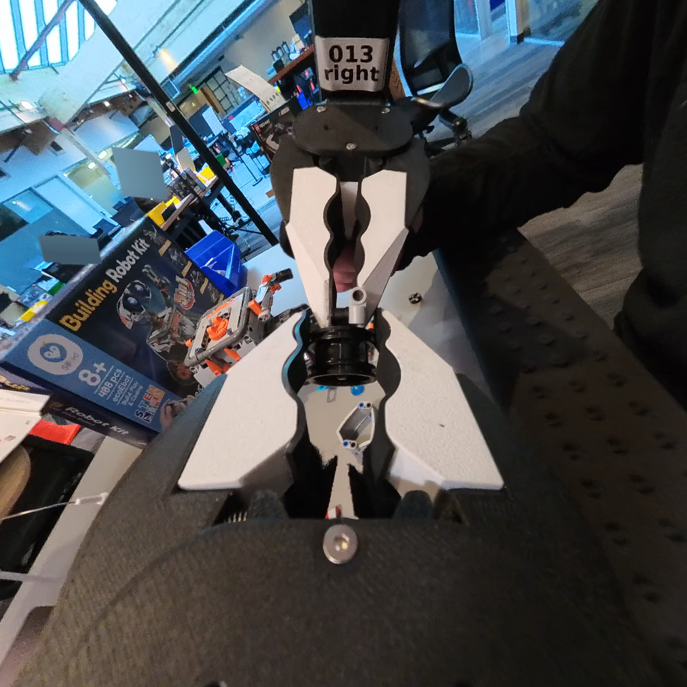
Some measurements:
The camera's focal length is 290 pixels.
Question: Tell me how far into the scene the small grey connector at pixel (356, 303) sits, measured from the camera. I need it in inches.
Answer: 4.9 in

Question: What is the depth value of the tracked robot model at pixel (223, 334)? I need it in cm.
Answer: 33.1 cm

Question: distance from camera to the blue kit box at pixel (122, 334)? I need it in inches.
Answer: 15.1 in

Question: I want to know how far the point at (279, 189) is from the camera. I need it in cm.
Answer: 15.7 cm

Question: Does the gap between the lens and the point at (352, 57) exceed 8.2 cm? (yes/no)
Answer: yes

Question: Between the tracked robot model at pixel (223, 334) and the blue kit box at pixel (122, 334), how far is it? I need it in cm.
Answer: 16.4 cm

